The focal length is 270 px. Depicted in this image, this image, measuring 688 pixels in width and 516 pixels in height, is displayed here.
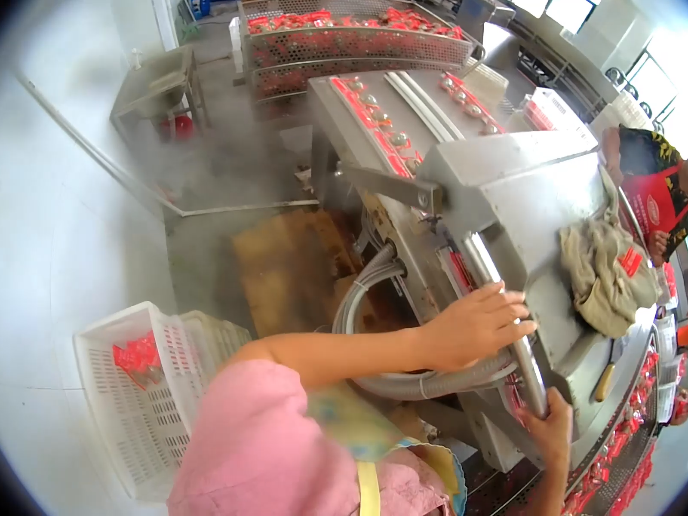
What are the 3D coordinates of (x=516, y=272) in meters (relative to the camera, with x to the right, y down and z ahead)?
(0.250, 0.023, 0.326)

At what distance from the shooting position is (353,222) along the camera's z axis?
1223 millimetres

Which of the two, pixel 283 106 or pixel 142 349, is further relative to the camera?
pixel 283 106

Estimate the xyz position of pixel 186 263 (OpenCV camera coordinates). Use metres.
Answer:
(-0.862, 0.034, 1.267)

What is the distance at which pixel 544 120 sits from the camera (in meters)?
1.082

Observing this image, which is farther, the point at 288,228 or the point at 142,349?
the point at 288,228

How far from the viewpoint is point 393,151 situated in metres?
0.666

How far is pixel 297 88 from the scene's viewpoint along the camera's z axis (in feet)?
3.091

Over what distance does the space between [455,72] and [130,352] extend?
1847 mm

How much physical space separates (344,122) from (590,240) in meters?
0.693

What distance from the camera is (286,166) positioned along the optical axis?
1455mm

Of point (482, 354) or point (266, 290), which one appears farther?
point (266, 290)

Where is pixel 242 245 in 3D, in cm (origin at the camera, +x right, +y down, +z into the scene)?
(-52.9, -6.3, 131.4)

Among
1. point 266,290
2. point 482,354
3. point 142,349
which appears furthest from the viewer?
point 266,290

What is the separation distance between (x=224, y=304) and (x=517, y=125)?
6.269 ft

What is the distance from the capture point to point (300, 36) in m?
0.712

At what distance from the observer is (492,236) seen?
1.161 ft

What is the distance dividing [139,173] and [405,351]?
1.440 m

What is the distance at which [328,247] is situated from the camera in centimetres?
140.7

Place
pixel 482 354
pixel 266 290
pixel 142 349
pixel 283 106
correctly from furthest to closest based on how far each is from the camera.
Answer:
pixel 266 290, pixel 283 106, pixel 142 349, pixel 482 354

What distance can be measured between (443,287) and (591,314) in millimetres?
352

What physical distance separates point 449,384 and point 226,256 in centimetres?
124.5

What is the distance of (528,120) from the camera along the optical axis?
1.144 meters
